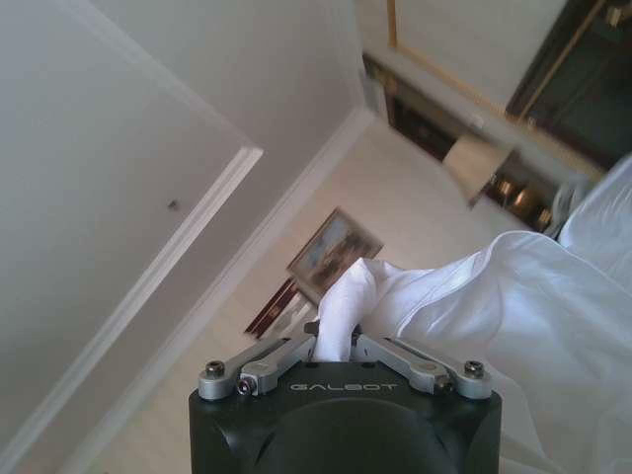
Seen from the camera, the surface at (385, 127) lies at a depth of 3.6 m.
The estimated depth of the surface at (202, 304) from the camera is 3.9 m.
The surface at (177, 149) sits 2.4 m from the camera.
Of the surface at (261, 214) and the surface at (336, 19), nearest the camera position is the surface at (336, 19).
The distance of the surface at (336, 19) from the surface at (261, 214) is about 1.8 m.
